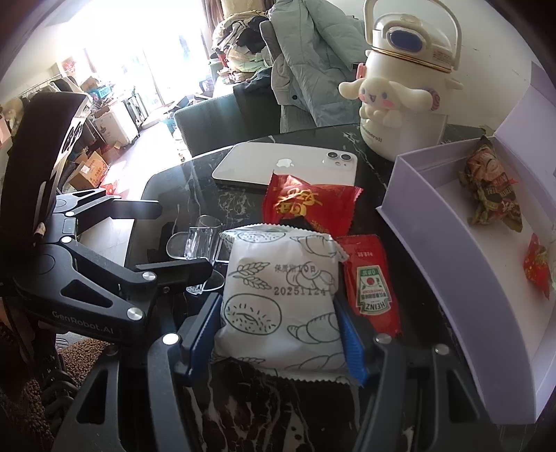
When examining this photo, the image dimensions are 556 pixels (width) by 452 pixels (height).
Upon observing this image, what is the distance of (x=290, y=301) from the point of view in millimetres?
98

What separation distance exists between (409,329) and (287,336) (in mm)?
89

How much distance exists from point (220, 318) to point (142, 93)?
416.1cm

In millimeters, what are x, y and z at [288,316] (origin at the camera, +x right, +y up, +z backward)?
(6, -35, -95)

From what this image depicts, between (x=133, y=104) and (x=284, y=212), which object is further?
(x=133, y=104)

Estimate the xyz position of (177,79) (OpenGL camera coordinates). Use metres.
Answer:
(-1.611, 2.638, -2.469)

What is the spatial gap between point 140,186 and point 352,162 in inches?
75.26

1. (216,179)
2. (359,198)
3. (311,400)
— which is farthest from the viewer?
(216,179)

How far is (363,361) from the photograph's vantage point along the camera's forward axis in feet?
0.219

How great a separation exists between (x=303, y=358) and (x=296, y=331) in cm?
1.4

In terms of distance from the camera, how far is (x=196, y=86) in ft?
8.194

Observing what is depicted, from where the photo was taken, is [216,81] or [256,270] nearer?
[256,270]

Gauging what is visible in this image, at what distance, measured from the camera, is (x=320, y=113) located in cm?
56.6

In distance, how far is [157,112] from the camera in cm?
269.0

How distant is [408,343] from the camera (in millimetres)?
110

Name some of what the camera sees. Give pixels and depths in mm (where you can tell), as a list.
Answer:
- red snack packet (309,204): 148 mm
- white phone (288,166): 205 mm
- open lilac box (462,264)
- ketchup sachet (371,288): 129 mm
- cream Cinnamoroll jug (406,104): 118 mm
- white bread packet (283,295): 100 mm

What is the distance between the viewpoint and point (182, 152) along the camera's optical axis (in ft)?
5.682

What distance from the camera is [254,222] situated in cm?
18.2
